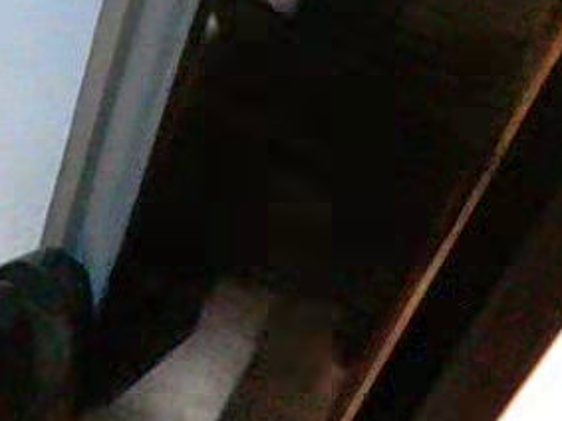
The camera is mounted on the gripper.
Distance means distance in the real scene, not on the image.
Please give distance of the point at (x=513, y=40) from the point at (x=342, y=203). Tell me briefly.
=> Approximately 0.9 in.
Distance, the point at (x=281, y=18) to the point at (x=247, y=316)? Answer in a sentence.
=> The distance is about 1.3 in.
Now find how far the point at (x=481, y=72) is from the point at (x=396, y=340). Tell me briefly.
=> Just about 1.3 in.
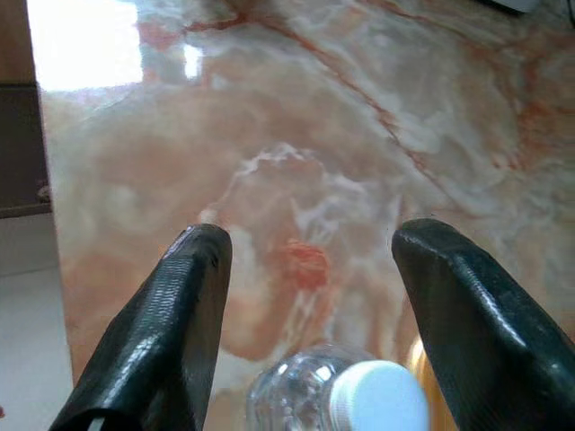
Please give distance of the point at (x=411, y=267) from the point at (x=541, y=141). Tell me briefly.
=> Approximately 17.6 in.
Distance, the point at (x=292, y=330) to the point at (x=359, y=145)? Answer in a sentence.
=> The distance is about 7.4 in.
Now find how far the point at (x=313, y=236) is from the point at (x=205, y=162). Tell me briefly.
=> Just about 4.1 in.
